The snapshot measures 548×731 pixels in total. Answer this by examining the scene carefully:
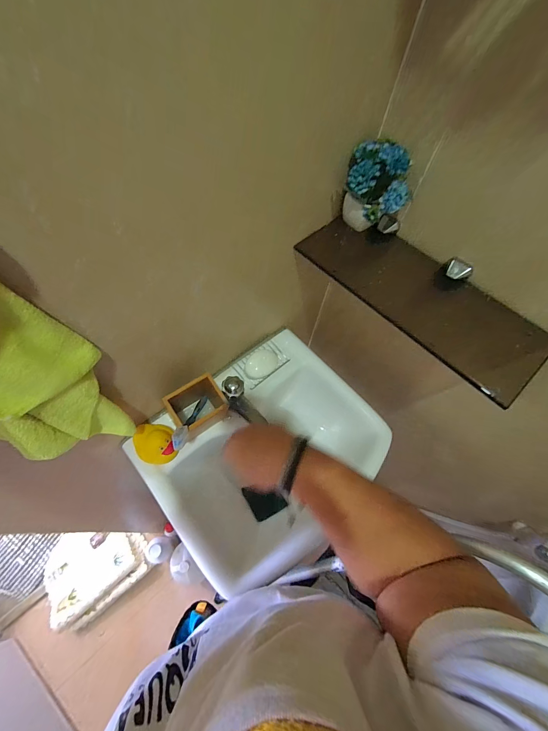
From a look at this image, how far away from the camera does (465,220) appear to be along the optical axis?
453 mm

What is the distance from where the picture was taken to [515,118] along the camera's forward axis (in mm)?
354

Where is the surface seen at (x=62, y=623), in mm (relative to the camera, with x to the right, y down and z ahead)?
(-730, 893, 943)

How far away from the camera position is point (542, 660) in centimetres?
16.4

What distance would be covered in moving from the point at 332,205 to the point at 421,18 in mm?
203

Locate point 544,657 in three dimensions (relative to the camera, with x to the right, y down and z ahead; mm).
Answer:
(153, 167, 167)

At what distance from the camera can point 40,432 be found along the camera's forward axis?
1.019 ft

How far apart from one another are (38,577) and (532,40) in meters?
1.767

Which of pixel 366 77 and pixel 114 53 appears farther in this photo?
pixel 366 77

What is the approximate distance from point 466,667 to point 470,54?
549 mm

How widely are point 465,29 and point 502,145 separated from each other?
0.123 metres

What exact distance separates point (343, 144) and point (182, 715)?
62.3cm

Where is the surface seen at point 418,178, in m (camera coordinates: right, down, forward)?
(0.205, -0.264, 0.447)

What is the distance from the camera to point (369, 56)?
0.390 meters

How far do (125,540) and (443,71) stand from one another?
4.981 feet

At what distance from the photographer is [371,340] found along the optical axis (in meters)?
0.712

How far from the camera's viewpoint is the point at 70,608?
0.968 meters

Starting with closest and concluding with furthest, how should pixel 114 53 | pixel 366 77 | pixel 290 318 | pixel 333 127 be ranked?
1. pixel 114 53
2. pixel 366 77
3. pixel 333 127
4. pixel 290 318

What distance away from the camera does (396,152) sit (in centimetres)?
42.1

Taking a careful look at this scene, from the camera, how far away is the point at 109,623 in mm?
1011

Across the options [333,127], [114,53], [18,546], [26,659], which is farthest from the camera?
[18,546]

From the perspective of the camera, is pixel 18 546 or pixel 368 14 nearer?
pixel 368 14

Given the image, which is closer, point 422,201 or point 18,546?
point 422,201
